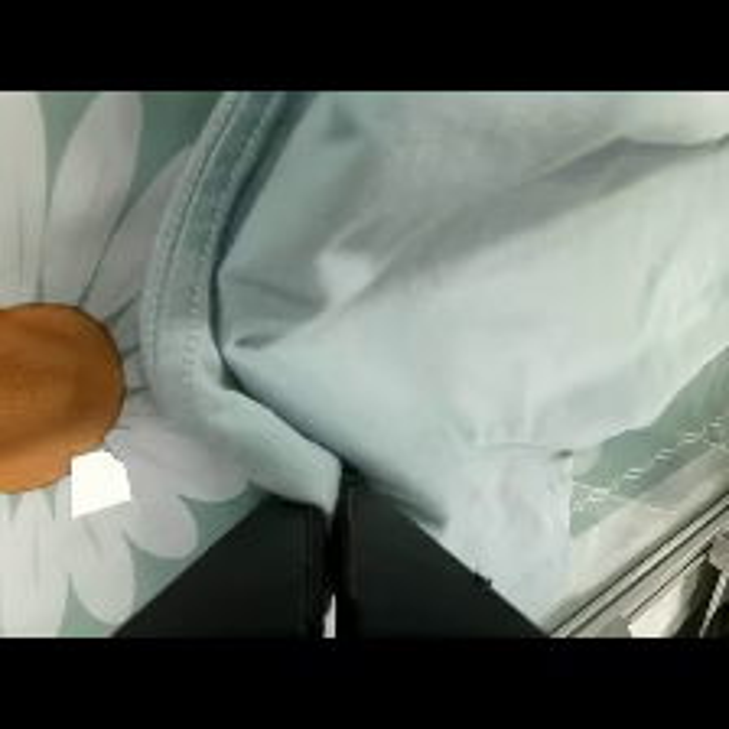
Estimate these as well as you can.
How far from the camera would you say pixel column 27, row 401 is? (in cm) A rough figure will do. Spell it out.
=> fifteen centimetres
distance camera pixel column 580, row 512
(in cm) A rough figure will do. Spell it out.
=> thirty-seven centimetres
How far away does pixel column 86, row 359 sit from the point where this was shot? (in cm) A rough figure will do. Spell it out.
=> sixteen centimetres
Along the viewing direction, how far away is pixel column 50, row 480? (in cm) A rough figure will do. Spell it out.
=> sixteen centimetres
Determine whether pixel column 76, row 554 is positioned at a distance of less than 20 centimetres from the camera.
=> yes
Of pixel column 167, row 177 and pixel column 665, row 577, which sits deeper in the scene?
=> pixel column 665, row 577
